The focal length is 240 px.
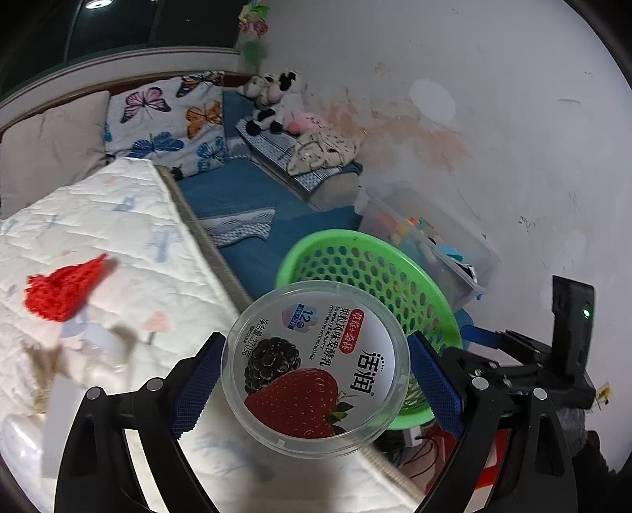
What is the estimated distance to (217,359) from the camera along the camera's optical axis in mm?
98

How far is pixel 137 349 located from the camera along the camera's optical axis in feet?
0.531

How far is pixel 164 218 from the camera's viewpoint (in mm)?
279

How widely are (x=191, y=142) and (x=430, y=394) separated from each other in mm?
1134

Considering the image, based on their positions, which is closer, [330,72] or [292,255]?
[292,255]

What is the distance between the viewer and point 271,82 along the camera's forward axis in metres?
0.980

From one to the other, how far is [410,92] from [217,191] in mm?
856

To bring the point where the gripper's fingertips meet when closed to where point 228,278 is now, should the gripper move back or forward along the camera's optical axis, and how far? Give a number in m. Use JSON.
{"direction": "forward", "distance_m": 0.133}

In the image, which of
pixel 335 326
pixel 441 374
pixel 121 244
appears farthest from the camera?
pixel 121 244

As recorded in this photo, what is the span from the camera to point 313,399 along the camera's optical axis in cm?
9.6

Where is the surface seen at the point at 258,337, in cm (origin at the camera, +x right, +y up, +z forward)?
(-2.8, -3.5, 11.7)

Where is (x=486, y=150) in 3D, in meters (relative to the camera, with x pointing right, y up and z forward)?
(0.565, 0.390, 0.584)

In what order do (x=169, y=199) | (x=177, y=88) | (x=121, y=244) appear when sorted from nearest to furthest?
(x=121, y=244), (x=169, y=199), (x=177, y=88)

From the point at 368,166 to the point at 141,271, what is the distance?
958 millimetres

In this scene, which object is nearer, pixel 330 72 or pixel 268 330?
pixel 268 330

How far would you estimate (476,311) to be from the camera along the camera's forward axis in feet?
2.609

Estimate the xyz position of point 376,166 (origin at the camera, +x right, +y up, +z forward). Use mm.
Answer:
(256, 427, 931)

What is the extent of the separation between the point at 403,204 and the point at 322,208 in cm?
31.9

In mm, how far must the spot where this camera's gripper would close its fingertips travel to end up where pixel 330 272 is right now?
258

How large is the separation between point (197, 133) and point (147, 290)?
0.957 meters

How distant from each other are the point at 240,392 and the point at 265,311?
0.045m

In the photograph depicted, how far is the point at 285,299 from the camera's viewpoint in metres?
0.133

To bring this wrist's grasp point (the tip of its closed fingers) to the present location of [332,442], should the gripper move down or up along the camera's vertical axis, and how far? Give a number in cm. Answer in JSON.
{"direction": "down", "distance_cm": 4.0}

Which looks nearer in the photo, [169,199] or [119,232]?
[119,232]

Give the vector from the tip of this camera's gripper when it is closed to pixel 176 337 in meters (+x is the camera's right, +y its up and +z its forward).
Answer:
(-0.122, -0.026, 0.053)

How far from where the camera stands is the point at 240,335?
11.8 centimetres

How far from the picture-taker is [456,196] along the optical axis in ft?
2.402
